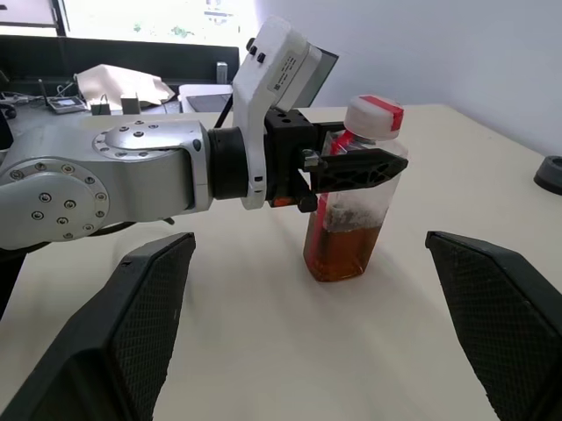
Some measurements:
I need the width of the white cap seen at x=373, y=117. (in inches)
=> 1.4 inches
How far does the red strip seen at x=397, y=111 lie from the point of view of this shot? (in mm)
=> 220 millimetres
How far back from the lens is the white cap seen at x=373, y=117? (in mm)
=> 219 millimetres
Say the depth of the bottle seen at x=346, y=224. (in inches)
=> 10.8 inches
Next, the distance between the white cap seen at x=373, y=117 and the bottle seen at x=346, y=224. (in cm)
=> 8.9 centimetres
